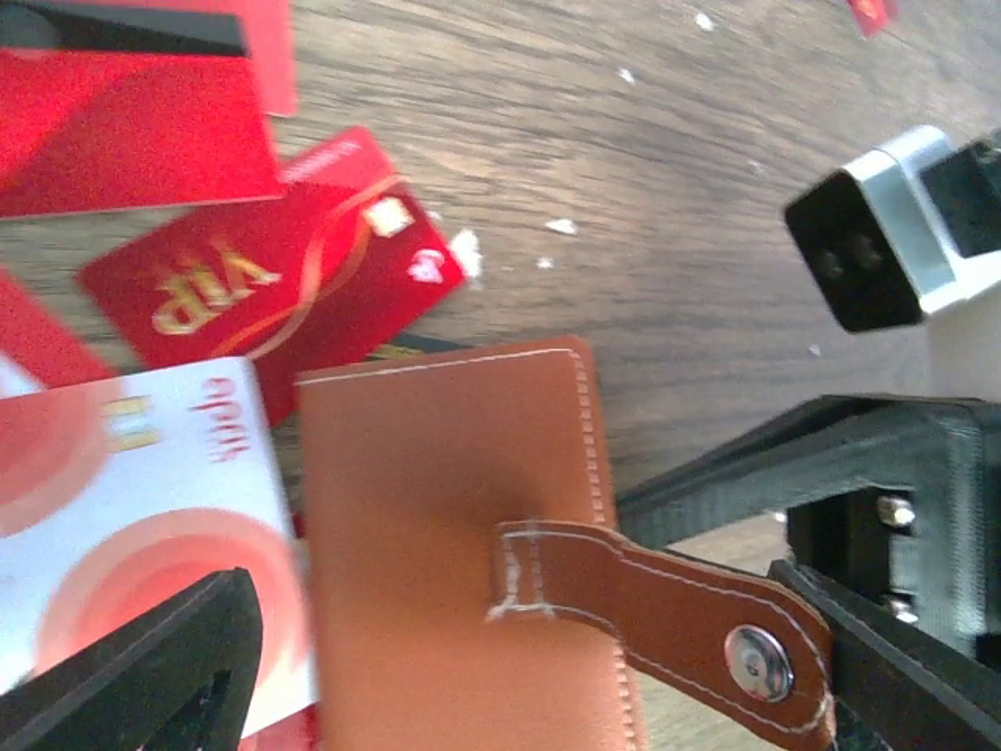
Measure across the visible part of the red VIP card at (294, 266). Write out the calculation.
Physical size ≈ 8.4 cm
Edges: (151, 365), (407, 188)
Size in the image = sqrt((407 - 151)^2 + (365 - 188)^2) = 311 px
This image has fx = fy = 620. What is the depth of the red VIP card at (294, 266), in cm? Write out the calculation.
Distance from the camera = focal length * physical size / size in the image = 620 * 8.4 / 311 = 16.7 cm
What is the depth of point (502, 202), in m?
0.197
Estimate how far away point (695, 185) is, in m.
0.247
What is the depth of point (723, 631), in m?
0.083
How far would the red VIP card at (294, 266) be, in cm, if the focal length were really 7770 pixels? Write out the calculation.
Distance from the camera = focal length * physical size / size in the image = 7770 * 8.4 / 311 = 209.9 cm
